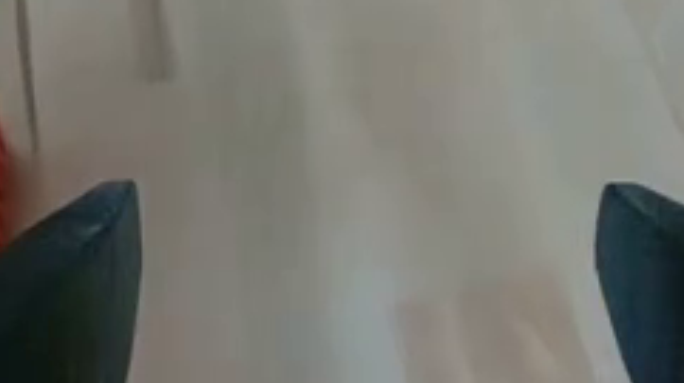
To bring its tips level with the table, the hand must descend 13.0 cm.
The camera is 23.6 cm above the table.
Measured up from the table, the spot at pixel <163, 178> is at 0.0 cm.
